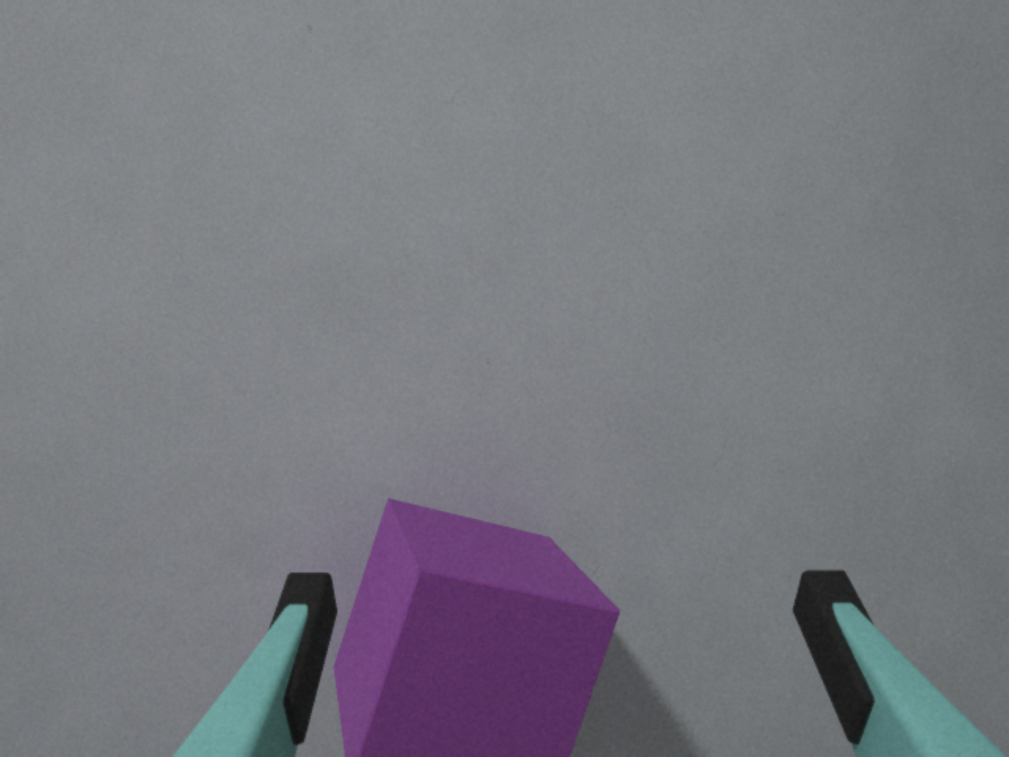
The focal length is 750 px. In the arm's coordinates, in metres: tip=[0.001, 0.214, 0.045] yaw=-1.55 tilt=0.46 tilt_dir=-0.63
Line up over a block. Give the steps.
Block: at (469, 642)
Spot straight below the gripper: (436, 441)
Offset right in the picture ≈ -0.004 m
Offset up in the picture ≈ -0.042 m
Picture right, in the arm's axes = (cos(yaw), sin(yaw)) = (cos(-1.55), sin(-1.55)) = (0.021, -1.000)
Picture up, in the arm's axes = (-sin(yaw), cos(yaw)) = (1.000, 0.021)
Move = offset right × picture right + offset up × picture up = -0.004 × (0.021, -1.000) + (-0.042) × (1.000, 0.021) = (-0.042, 0.003) m
Target = tip + move = (0.001, 0.214) + (-0.042, 0.003) = (-0.041, 0.217) m
Distance to move = √((-0.042)² + 0.003²) = 0.042 m
Lined up before the move (within 0.02 m)? 0.042 ≥ 0.02, so no
